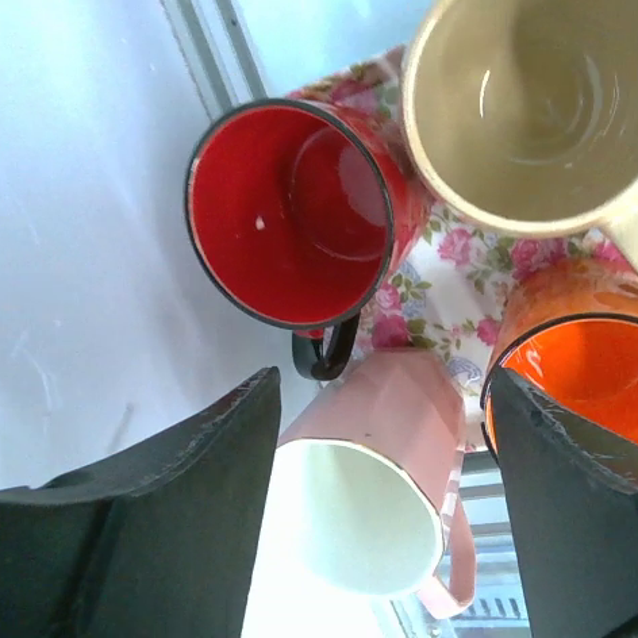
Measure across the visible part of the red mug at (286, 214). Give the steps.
Actual size ~ 9.0 cm
Endpoints: (190, 161), (389, 272)
Size in the image = sqrt((389 - 190)**2 + (272 - 161)**2) = 228 px
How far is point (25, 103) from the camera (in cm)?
22.3
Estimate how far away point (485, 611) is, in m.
0.367
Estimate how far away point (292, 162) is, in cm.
26.7
